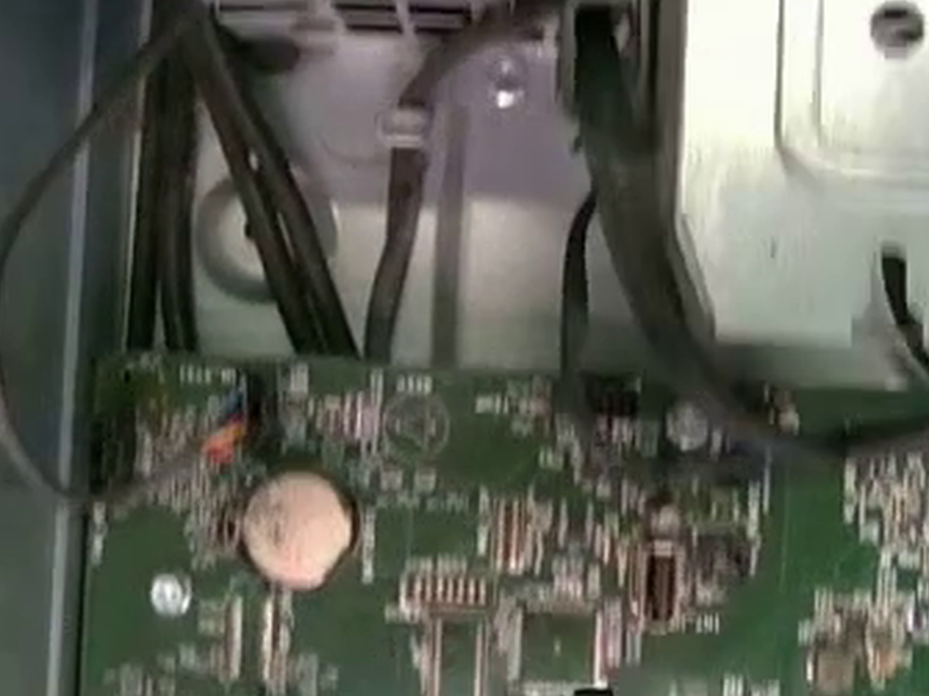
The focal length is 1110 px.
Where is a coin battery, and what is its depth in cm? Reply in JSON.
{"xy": [292, 525], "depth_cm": 19.8}
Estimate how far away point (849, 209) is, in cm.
12.3
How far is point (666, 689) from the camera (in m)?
0.20
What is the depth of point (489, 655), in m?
0.20
